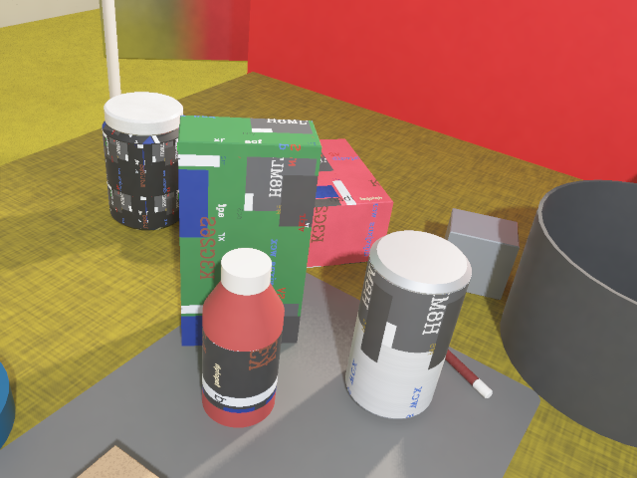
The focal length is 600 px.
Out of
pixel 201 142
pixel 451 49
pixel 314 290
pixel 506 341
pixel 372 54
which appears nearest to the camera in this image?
pixel 201 142

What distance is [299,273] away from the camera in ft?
1.445

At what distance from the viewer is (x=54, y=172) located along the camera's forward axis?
2.159 ft

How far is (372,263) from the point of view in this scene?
379 mm

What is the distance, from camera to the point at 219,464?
383 millimetres

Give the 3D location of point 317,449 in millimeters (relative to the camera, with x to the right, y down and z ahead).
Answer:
(-1, 140, 400)

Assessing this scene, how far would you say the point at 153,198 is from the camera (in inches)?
22.16

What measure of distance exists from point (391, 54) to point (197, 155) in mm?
558

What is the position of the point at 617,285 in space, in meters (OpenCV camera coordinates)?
(0.288, 0.045, 0.580)

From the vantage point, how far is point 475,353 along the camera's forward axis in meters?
0.496

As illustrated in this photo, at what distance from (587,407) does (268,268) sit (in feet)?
0.847

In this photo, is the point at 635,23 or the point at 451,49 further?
the point at 451,49

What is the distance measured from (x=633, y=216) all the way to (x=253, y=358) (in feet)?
1.242

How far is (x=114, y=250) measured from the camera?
556 millimetres

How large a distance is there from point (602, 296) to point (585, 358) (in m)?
0.052

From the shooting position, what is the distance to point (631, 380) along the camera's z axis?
40.6 centimetres

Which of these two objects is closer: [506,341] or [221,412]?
[221,412]
